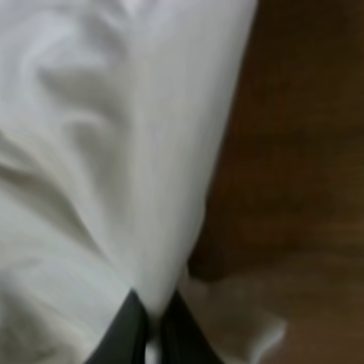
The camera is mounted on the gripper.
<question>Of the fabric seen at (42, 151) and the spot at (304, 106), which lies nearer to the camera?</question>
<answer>The spot at (304, 106).</answer>
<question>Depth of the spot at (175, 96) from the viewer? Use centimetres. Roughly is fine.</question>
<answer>18 cm.</answer>
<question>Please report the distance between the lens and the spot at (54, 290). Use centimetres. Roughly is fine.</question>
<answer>25 cm.</answer>
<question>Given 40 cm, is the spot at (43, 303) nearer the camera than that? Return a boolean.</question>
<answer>True</answer>
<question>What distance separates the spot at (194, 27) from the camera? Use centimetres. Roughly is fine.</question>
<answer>17 cm.</answer>
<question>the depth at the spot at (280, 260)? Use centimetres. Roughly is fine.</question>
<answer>18 cm.</answer>
